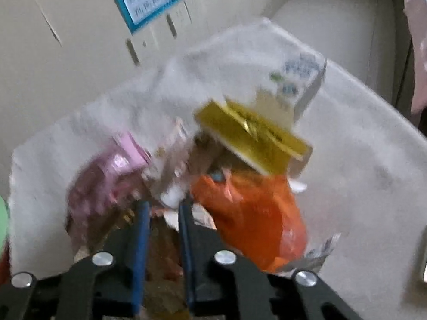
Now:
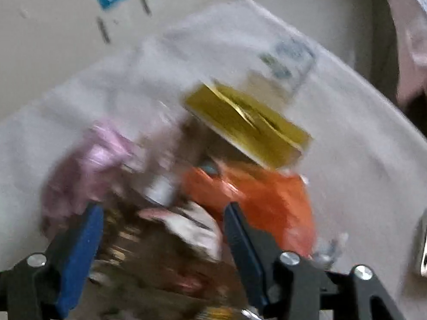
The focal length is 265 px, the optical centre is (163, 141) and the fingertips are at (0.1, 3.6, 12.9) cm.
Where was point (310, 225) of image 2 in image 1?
[301, 228]
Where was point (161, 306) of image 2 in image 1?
[164, 296]
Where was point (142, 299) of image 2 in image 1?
[148, 288]
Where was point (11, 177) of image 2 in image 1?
[41, 183]
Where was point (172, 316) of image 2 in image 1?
[174, 305]
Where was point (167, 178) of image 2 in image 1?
[179, 184]
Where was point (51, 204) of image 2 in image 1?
[75, 205]
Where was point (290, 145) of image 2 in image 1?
[290, 155]
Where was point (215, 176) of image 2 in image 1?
[220, 182]
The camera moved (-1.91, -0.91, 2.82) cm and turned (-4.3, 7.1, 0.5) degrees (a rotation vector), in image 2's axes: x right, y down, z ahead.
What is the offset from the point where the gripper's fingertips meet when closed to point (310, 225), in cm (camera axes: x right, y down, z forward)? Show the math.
Same point in image 1: (301, 228)
Lens distortion: significant, but it mostly cancels in the depth
Without the rotation = (301, 228) rotated by (4.3, -7.1, -0.5) degrees = (260, 201)
Shift in x = 260 - 310 = -50 px
Pixels from centre = 260 - 163 = 97 px
Depth = (focal length * move right - pixels from centre * move ahead) / shift = (265 * (-1.91) - 97 * 2.82) / (-50) = (-506.15 - 273.54) / (-50) = -779.69 / (-50) = 15.6 cm
Right of the camera ~ 10.1 cm
Down from the camera ~ 5.8 cm
Offset = (right, down, depth) - fingertips = (10.1, 5.8, 15.6) - (0.1, 3.6, 12.9) = (10.0, 2.2, 2.7) cm
Between the fingers? no
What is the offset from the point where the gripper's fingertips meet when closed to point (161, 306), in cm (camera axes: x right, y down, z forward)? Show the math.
Same point in image 1: (164, 296)
Lens distortion: too large to triangulate
Depth by eye ~ 15.2 cm
Right of the camera ~ -0.1 cm
Down from the camera ~ 11.1 cm
Offset = (right, down, depth) - fingertips = (-0.1, 11.1, 15.2) - (0.1, 3.6, 12.9) = (-0.2, 7.5, 2.3) cm
Between the fingers? no
